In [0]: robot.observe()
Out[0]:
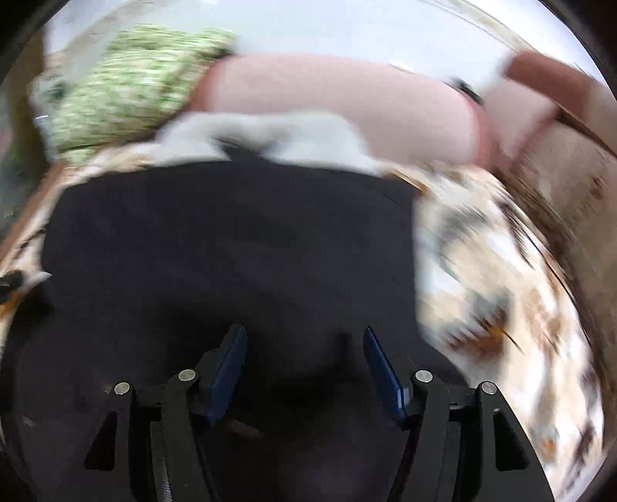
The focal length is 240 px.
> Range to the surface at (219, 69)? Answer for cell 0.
The surface at (219, 69) sits about 389 mm away.
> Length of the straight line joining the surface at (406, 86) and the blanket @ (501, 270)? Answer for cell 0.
I get 448 mm.
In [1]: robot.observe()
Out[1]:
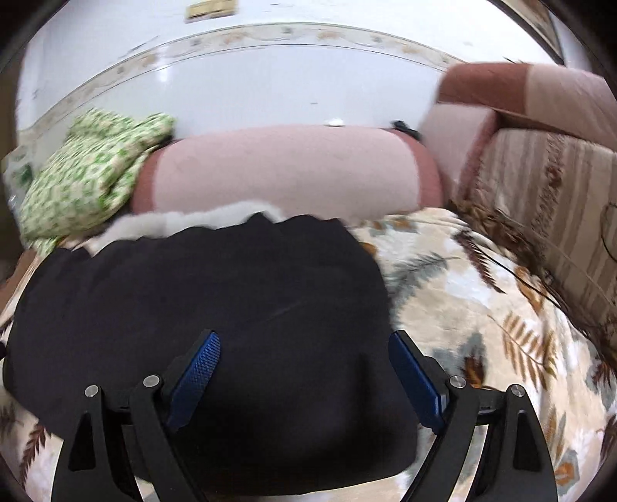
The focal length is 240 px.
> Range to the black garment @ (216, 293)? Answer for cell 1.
152 mm, roughly.
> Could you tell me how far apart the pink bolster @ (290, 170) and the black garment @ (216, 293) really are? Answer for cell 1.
Roughly 386 mm.
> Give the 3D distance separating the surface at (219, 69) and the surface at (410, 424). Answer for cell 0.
Straight line: 655 mm.
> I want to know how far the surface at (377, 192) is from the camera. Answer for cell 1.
Roughly 499 mm from the viewpoint.
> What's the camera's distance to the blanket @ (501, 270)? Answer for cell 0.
241 mm, roughly.
